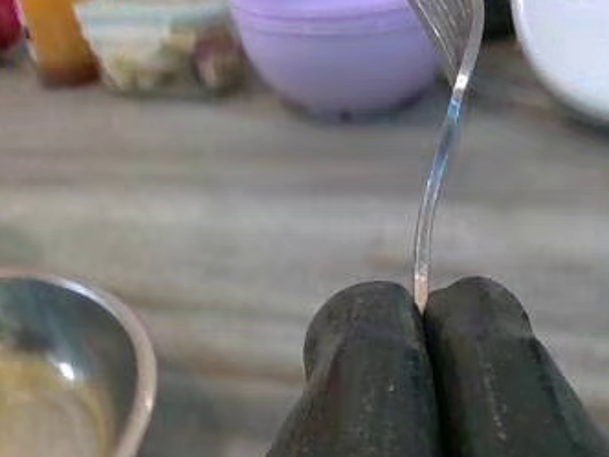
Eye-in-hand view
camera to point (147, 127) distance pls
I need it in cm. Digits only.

46.8

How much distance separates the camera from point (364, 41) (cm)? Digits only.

39.2

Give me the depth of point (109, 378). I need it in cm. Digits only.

22.8

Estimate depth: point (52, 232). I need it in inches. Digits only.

13.9

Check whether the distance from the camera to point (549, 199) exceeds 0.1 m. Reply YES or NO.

YES.

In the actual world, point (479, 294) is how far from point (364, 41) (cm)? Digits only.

32.1

